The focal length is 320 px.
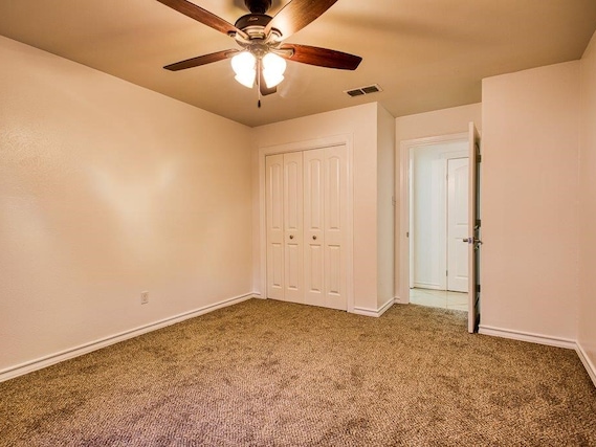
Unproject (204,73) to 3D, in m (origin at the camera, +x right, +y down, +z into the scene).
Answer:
(-0.81, -1.30, 2.76)

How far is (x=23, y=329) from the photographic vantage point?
2.27 m

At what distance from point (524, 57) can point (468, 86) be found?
563 mm

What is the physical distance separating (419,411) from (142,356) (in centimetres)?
208

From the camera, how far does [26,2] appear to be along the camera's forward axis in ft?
6.05

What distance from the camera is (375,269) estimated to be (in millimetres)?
3600

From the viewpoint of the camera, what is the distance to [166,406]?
1.88 meters

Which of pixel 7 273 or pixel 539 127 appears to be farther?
pixel 539 127

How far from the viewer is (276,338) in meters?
2.95

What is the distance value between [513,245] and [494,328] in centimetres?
78

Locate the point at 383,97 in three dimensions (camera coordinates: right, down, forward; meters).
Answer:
(0.91, -1.34, 3.43)

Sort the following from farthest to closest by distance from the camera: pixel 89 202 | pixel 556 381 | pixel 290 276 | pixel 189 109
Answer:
pixel 290 276 → pixel 189 109 → pixel 89 202 → pixel 556 381

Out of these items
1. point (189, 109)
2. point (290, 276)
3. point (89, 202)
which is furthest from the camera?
point (290, 276)

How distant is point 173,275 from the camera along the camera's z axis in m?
3.39

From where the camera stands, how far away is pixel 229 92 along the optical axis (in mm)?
3200

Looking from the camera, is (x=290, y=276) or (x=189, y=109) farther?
(x=290, y=276)

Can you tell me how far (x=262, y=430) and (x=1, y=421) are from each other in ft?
4.78

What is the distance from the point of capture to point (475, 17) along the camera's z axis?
2.05 metres

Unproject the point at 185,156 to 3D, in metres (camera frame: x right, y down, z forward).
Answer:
(-1.25, -0.74, 3.51)

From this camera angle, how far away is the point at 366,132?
3.62 metres

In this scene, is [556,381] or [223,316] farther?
[223,316]

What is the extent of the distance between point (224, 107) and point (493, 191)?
2.90 m

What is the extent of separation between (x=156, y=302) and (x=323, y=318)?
1761 millimetres
